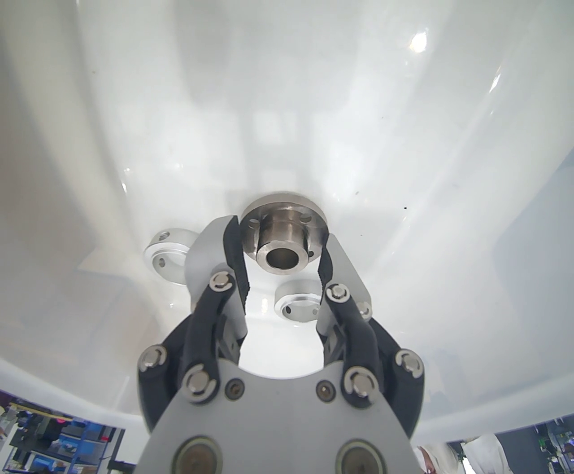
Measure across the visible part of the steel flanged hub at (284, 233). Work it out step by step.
Actual size: about 5.2 cm
Opposite edges: (282, 192), (287, 275)
Size in the image = sqrt((287 - 282)^2 + (275 - 192)^2) = 83 px
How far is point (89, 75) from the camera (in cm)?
8.7
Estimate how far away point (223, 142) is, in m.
0.104
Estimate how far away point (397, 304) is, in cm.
18.9
